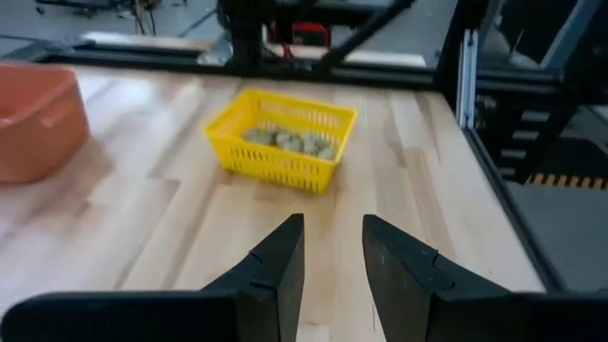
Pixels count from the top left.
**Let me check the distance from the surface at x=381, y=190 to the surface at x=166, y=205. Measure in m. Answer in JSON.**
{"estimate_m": 0.235}

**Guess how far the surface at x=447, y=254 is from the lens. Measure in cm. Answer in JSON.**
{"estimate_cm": 29.0}

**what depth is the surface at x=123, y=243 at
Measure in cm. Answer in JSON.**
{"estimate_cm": 28.4}

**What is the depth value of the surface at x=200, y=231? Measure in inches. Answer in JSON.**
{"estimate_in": 11.7}

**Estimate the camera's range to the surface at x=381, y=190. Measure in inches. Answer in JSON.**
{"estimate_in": 13.9}

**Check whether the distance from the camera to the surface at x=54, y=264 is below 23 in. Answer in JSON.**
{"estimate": true}

